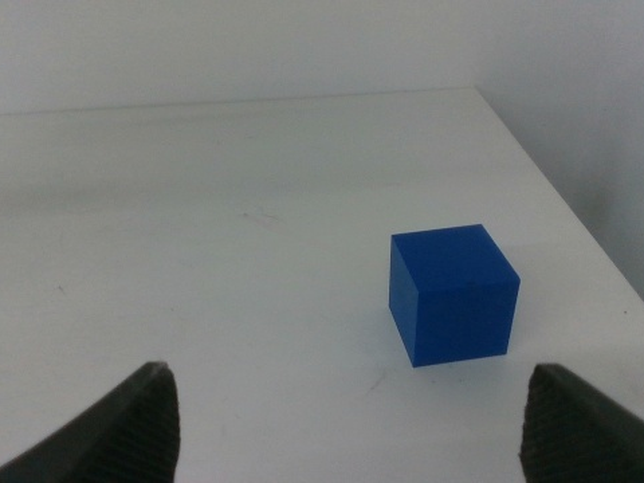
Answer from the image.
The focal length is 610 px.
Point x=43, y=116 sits 24 inches from the camera.
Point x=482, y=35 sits 24 inches from the camera.
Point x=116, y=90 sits 24 inches from the camera.
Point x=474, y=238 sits 13 inches from the camera.
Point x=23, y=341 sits 13 inches from the camera.
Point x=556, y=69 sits 25 inches from the camera.
